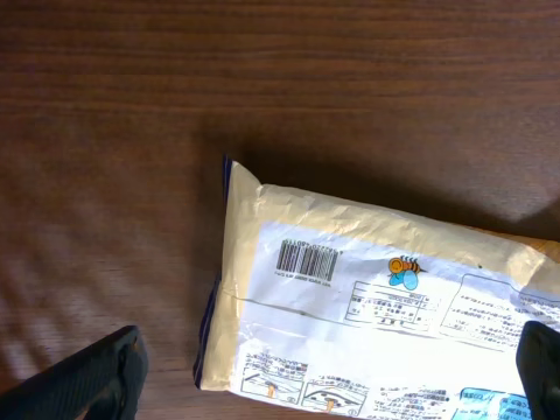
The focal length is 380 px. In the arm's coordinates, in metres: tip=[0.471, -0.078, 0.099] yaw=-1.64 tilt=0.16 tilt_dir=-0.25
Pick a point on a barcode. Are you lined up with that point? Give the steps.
Barcode: at (308, 260)
Where the gripper would land: (328, 240)
Gap right in the image ≈ -0.008 m
Gap up in the image ≈ -0.010 m
Image right, in the arm's axes = (cos(yaw), sin(yaw)) = (cos(-1.64), sin(-1.64)) = (-0.069, -0.998)
Image up, in the arm's axes = (-sin(yaw), cos(yaw)) = (0.998, -0.069)
Move = gap right × image right + gap up × image up = -0.008 × (-0.069, -0.998) + (-0.010) × (0.998, -0.069) = (-0.009, 0.009) m
New position = tip + move = (0.471, -0.078) + (-0.009, 0.009) = (0.462, -0.069) m
Length of the move = √((-0.009)² + 0.009²) = 0.013 m
Lined up (within 0.02 m)? 0.013 < 0.02, so yes
